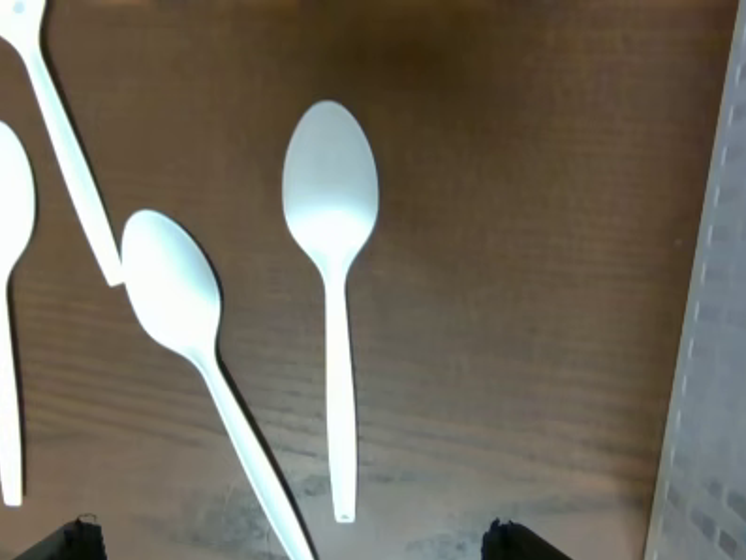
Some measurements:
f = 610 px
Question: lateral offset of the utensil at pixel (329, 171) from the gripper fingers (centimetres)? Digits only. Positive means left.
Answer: -1.7

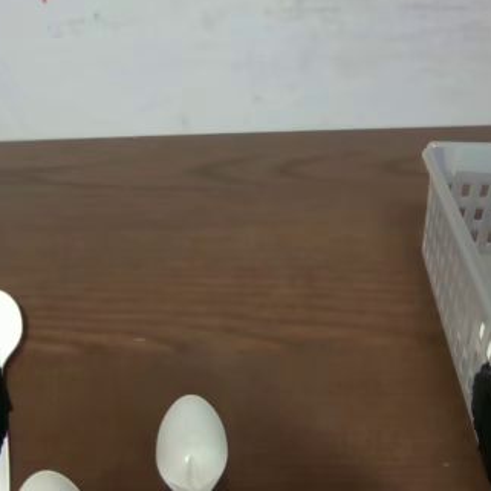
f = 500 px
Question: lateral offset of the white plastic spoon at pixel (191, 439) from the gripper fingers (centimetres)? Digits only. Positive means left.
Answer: 2.2

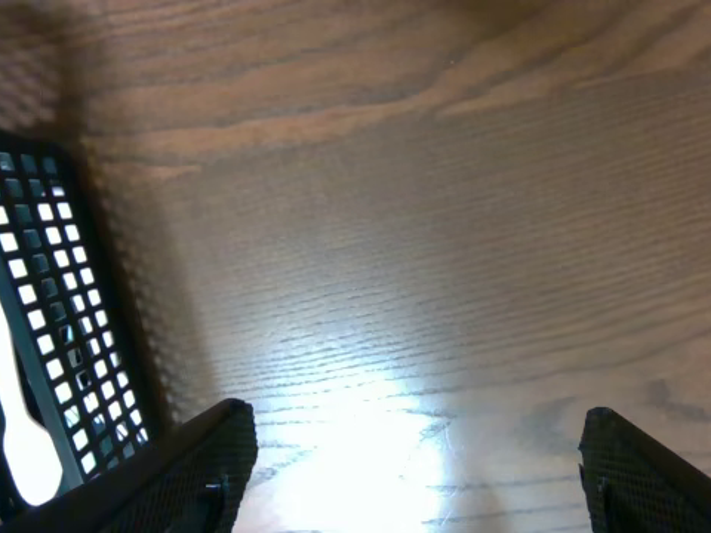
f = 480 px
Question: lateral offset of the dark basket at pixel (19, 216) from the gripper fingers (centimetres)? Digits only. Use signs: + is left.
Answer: 18.4

